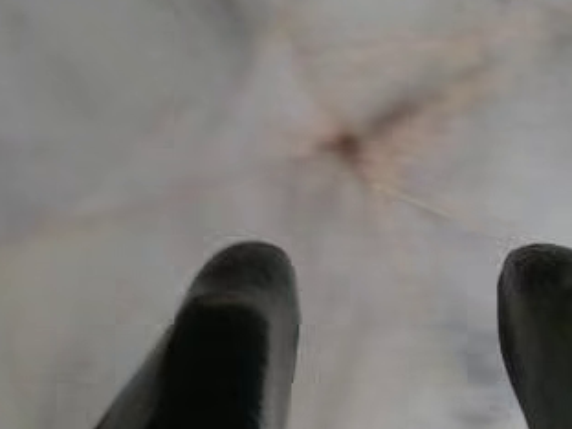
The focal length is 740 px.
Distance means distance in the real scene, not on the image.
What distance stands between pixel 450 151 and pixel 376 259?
12.8 centimetres

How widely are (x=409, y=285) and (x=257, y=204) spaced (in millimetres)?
164

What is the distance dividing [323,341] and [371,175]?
6.47 inches

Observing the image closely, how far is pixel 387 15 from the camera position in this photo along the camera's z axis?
2.499 ft

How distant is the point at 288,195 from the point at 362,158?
79 mm

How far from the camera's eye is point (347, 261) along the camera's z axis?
2.215ft

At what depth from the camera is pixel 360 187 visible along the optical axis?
69.6 centimetres

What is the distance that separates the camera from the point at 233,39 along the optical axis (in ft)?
2.555

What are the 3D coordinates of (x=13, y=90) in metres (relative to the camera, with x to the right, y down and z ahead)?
(-0.295, -0.134, 0.797)

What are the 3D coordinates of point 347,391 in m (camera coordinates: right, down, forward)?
(0.054, 0.156, 0.643)

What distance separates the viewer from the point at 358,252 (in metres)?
0.677

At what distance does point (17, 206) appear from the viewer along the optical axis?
2.532 ft

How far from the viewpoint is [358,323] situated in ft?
2.160

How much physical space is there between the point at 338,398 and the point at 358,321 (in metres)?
0.070

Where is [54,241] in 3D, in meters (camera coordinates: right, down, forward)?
(-0.240, 0.028, 0.757)

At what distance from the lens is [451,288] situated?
0.660 m

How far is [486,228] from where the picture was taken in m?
0.674

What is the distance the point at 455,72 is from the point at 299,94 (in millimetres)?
157
